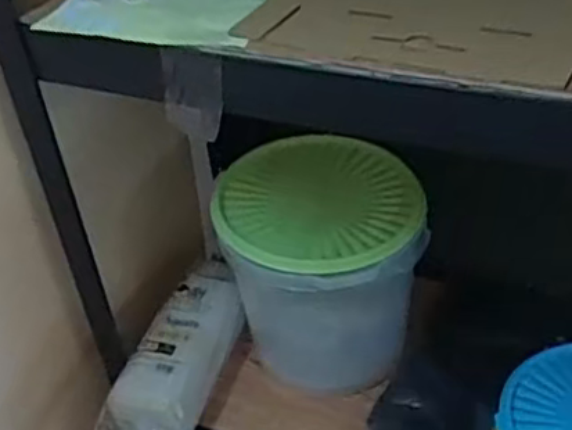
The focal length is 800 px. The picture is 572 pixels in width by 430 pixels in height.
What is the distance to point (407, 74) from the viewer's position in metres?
0.487

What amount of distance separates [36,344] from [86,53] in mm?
377

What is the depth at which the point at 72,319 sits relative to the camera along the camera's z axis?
87.9cm

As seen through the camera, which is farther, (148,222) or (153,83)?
(148,222)

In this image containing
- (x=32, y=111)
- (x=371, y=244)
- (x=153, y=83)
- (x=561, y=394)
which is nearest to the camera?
(x=153, y=83)

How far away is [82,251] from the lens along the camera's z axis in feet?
2.588

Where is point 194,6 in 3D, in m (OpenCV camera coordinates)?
(-0.069, -0.157, 0.602)

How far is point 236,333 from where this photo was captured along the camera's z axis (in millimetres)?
895

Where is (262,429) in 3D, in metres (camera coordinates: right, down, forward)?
(-0.025, 0.224, 0.839)

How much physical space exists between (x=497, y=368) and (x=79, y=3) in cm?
59.7

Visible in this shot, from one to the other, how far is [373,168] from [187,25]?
0.972 feet

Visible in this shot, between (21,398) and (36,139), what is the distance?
0.930ft

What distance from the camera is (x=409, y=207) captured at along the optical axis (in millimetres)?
786

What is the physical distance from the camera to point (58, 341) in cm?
86.0

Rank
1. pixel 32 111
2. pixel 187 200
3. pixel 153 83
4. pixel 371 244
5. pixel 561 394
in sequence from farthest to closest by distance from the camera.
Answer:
pixel 187 200
pixel 561 394
pixel 371 244
pixel 32 111
pixel 153 83

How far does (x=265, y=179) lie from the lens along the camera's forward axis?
2.742ft

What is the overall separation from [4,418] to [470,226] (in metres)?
0.536

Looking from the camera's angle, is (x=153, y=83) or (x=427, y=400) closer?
(x=153, y=83)

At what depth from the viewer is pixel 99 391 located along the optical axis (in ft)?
3.014

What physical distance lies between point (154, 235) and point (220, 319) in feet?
0.518

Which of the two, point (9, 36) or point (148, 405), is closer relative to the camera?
point (9, 36)

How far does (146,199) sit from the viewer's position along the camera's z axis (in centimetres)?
94.2

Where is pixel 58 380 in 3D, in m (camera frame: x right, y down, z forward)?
(-0.245, 0.178, 0.861)
